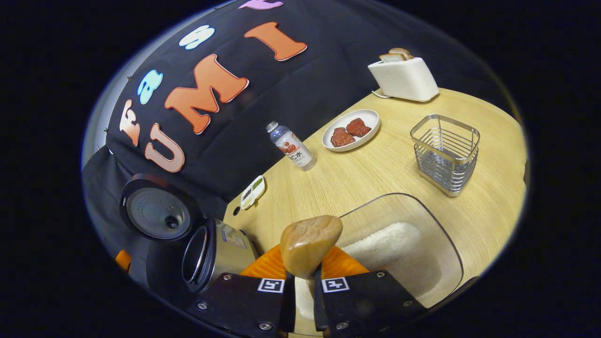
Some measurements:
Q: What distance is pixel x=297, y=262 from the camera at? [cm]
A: That's 7.8 cm.
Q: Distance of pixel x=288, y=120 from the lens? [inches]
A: Roughly 25.0 in from the viewpoint.
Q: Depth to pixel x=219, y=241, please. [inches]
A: Roughly 9.1 in from the viewpoint.
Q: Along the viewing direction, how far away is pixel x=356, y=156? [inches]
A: Roughly 14.6 in.
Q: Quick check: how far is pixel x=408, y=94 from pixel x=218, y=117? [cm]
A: Somewhere around 74.1 cm.
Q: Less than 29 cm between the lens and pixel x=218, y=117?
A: No.
